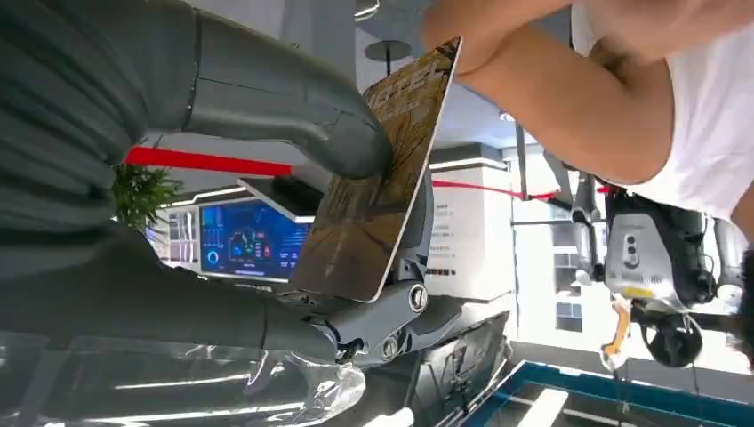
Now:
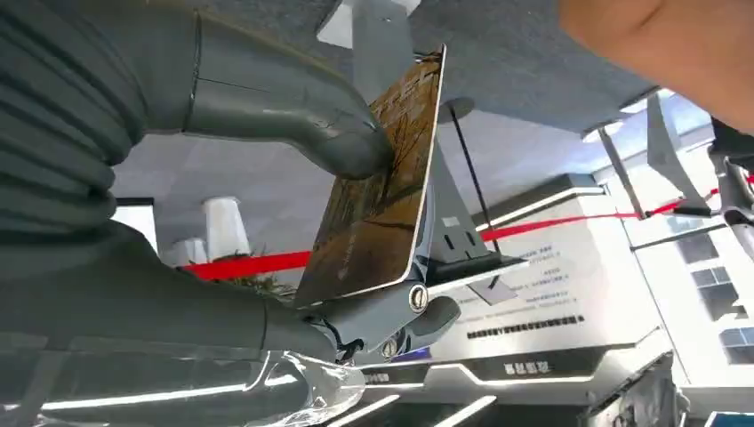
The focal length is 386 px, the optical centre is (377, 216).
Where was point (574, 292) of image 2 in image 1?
[455, 249]
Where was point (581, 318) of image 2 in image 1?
[453, 272]
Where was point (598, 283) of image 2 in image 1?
[476, 246]
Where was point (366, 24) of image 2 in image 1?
out of view
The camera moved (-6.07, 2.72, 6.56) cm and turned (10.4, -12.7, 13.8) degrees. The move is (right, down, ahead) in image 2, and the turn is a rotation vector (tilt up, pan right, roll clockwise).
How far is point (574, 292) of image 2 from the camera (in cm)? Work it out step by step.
In image 1: (455, 249)
Lens distortion: small
Corrected for the turn = (455, 249) rotated by (-10.4, 12.7, -13.8) degrees = (569, 293)
Parallax in x = 569 - 574 = -5 px, too small to triangulate
Depth ≈ 484.3 cm
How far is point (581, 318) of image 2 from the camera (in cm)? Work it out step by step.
In image 1: (453, 272)
Lens distortion: small
Corrected for the turn = (453, 272) rotated by (-10.4, 12.7, -13.8) degrees = (574, 320)
Parallax in x = 574 - 581 = -7 px, too small to triangulate
Depth ≈ 479.0 cm
